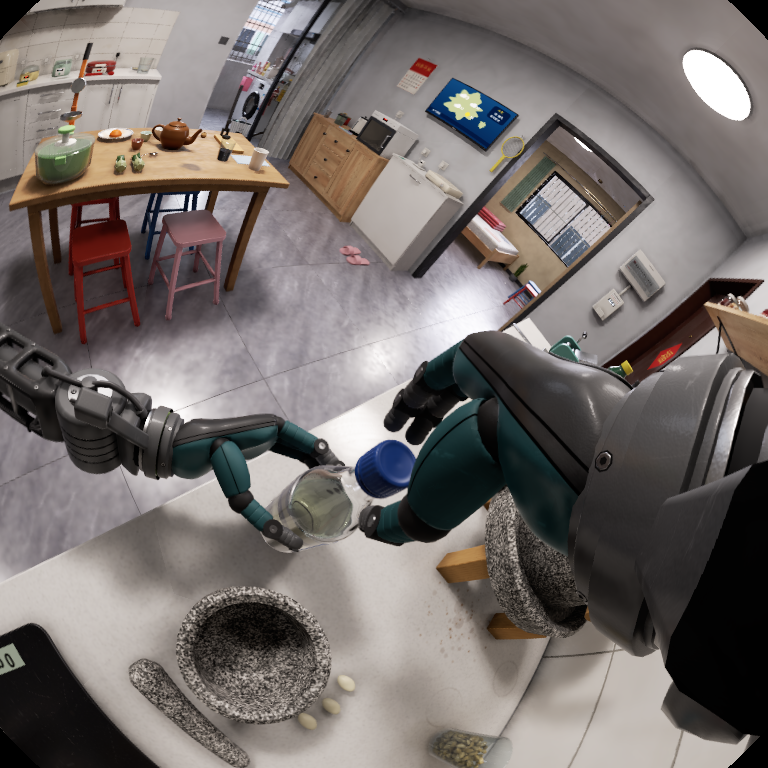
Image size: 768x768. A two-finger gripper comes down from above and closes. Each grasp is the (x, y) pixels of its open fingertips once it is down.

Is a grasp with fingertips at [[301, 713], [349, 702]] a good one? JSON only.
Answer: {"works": false, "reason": "blocked"}

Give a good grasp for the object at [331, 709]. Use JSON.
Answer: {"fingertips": [[319, 714], [338, 693]]}

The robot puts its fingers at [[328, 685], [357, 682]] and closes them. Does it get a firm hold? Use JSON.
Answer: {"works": true}

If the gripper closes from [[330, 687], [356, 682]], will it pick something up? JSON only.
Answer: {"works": true}

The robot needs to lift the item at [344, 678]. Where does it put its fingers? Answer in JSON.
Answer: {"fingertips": [[334, 693], [352, 669]]}

